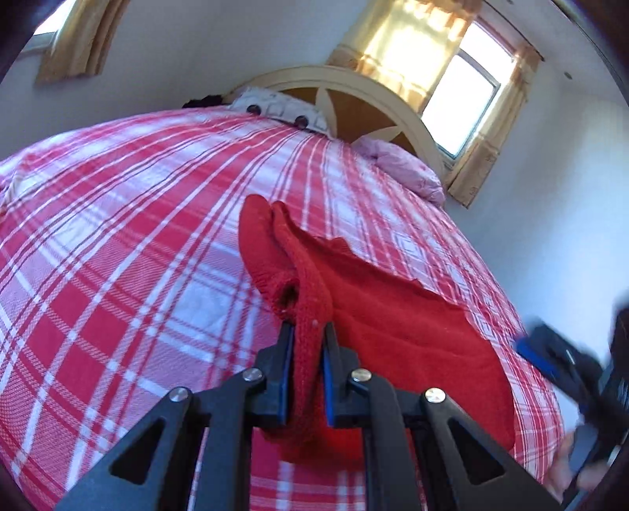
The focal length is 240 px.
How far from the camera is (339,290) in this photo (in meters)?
0.25

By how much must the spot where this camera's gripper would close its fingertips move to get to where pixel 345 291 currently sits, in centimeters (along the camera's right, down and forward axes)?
(4.1, -1.1, 12.8)

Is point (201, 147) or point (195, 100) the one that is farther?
point (195, 100)

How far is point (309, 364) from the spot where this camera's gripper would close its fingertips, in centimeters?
3.4

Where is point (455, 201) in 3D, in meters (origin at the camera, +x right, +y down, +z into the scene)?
(1.208, -0.557, 1.663)

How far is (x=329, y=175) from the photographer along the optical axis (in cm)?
63.2

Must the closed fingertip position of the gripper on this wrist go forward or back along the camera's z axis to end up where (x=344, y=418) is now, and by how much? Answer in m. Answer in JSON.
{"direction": "back", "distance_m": 0.064}

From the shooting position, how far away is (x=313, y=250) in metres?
0.28

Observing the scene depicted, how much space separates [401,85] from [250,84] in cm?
108.6

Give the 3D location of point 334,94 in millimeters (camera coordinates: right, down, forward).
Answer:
(182, -1202, 1347)

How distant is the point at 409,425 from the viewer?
6.6 cm

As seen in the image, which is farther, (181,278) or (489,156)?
(489,156)

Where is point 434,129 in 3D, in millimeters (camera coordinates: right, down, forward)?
(994, -1091, 1475)

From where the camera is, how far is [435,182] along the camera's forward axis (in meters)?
1.29

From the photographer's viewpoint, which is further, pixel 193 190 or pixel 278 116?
pixel 278 116

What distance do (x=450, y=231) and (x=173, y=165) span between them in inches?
41.71

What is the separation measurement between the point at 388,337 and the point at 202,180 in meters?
0.34

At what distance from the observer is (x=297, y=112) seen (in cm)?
111.2

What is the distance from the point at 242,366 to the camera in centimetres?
15.9

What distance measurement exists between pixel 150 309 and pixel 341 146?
132.1cm

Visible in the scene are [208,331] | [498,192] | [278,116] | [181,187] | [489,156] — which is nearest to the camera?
[208,331]

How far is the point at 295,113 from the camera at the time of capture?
110.7 cm

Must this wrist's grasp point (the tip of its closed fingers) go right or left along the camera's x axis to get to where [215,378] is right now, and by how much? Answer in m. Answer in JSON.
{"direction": "left", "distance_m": 0.062}

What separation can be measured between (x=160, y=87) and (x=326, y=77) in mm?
1180

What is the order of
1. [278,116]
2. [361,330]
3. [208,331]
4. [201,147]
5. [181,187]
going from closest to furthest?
[208,331] < [361,330] < [181,187] < [201,147] < [278,116]

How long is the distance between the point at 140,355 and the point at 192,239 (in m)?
0.14

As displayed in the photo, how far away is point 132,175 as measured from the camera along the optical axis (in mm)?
262
